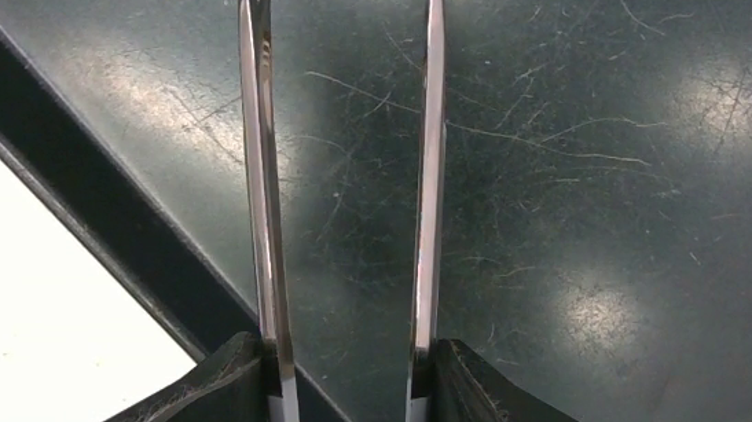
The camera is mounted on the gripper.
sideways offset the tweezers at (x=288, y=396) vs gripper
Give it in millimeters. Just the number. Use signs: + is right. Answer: -13
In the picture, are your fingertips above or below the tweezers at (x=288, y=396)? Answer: above
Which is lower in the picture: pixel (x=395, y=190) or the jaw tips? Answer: the jaw tips
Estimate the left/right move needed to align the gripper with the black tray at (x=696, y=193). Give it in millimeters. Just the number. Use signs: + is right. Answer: 113
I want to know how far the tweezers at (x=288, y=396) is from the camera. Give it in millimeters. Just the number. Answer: 132
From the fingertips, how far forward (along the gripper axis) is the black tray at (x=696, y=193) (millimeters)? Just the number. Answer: 61
